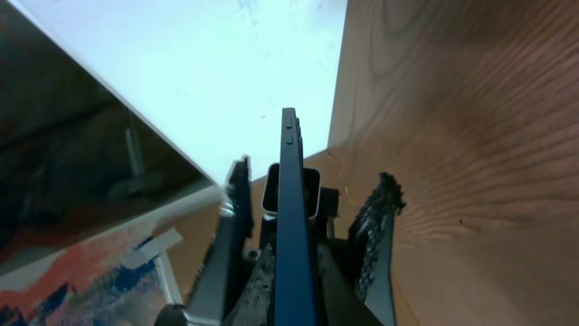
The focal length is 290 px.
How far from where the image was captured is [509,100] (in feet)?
0.78

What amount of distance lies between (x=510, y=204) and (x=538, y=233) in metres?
0.03

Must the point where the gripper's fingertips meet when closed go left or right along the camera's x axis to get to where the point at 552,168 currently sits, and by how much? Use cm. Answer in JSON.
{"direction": "right", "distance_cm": 20.8}

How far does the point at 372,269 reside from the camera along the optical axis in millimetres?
126

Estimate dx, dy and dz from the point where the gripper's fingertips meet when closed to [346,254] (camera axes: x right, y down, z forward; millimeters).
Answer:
(37, 22, 87)

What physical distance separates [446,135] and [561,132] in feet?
0.42

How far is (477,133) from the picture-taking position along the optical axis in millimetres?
289

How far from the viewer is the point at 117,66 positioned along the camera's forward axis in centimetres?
37.6

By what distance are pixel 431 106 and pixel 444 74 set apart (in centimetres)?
5.0

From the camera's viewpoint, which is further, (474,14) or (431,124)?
(431,124)

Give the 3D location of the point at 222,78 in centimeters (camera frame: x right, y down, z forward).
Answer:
(-10.4, -13.5, 47.4)

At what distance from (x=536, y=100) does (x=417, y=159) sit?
212 mm

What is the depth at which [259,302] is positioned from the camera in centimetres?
6.6

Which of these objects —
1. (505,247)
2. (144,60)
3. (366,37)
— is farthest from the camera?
(366,37)

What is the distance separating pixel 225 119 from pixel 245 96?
7.1cm

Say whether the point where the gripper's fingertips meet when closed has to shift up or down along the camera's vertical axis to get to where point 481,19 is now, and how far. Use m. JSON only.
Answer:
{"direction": "up", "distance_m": 0.149}

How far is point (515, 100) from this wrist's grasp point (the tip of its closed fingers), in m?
0.24

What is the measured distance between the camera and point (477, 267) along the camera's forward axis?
15.17 inches

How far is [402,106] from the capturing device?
402mm

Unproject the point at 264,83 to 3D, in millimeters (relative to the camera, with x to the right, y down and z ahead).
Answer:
(-40, -140, 528)

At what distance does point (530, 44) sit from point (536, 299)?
0.26 metres

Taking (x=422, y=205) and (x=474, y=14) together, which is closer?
(x=474, y=14)

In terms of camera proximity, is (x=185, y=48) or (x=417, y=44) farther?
(x=185, y=48)

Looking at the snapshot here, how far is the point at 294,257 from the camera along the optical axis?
72 mm

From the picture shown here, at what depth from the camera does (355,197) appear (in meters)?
0.86

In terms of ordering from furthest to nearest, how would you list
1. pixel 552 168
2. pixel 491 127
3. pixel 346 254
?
pixel 491 127, pixel 552 168, pixel 346 254

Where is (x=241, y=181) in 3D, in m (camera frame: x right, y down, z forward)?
(-0.021, 0.009, 0.136)
